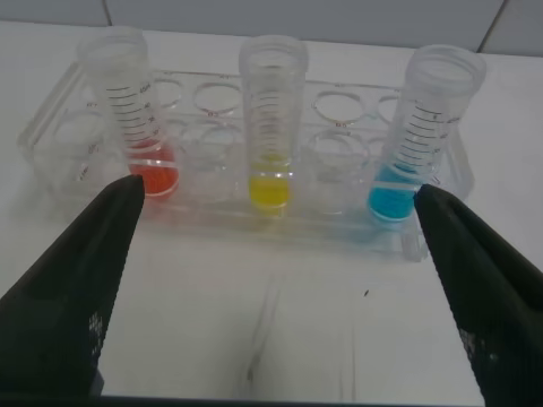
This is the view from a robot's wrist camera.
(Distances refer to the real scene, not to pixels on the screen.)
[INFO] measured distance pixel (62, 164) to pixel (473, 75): 0.283 m
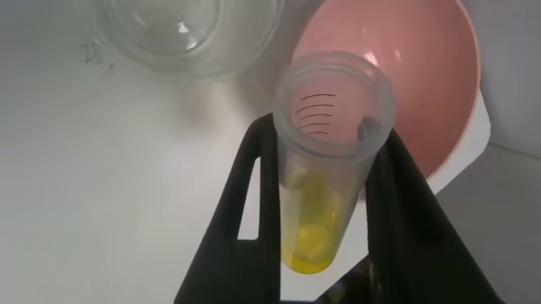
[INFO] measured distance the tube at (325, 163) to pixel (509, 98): 0.316 m
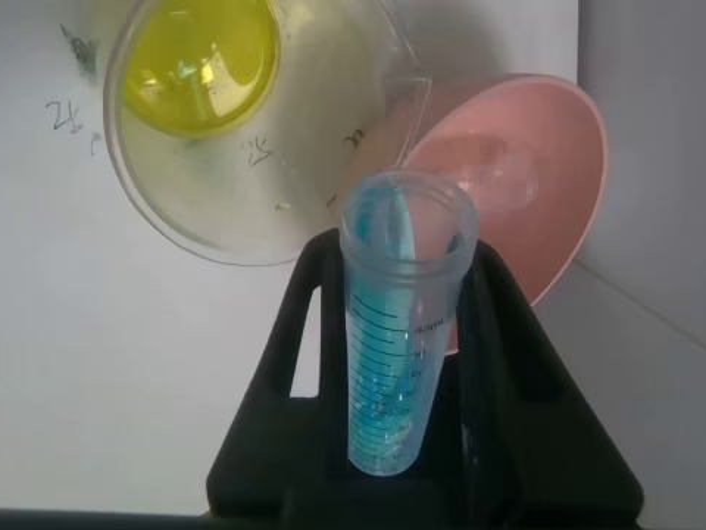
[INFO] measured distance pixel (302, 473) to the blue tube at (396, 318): 0.052 m
